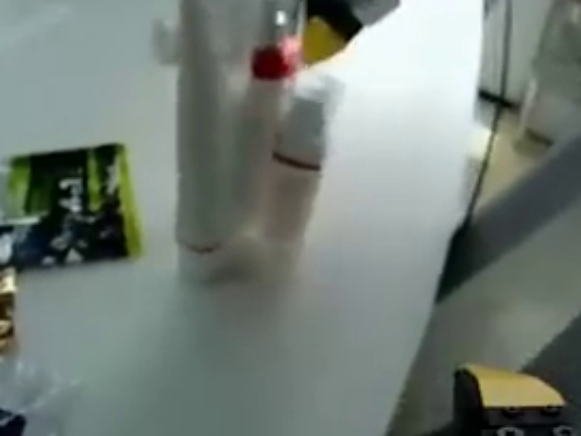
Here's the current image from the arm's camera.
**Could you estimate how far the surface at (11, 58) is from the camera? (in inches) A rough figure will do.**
Approx. 17 inches

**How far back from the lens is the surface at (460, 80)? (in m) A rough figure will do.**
Approx. 0.56 metres

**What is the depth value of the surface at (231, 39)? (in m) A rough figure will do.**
Approx. 0.18 metres

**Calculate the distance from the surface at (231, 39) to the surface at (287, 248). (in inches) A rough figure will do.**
Approx. 6 inches

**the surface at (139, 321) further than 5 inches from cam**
Yes

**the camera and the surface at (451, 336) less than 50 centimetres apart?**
Yes

